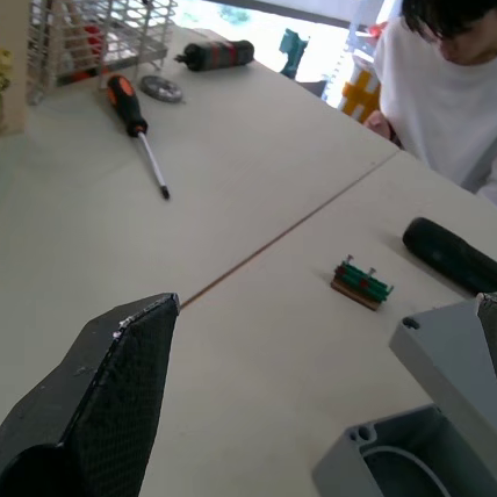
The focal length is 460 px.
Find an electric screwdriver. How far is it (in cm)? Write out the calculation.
Location: (469, 261)
Endpoints: (469, 291), (490, 258)
Size in pixels = √((490 − 469)² + (291 − 258)²) = 39 px
Actual size ≈ 3.8 cm
Distance from the camera = focal length × actual size / size in pixels = 460 × 3.8 / 39 = 44.8 cm
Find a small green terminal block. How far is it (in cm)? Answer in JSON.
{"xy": [362, 283], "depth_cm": 37.2}
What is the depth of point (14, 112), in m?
0.339
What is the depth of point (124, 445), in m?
0.072
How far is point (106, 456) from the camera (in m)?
0.066
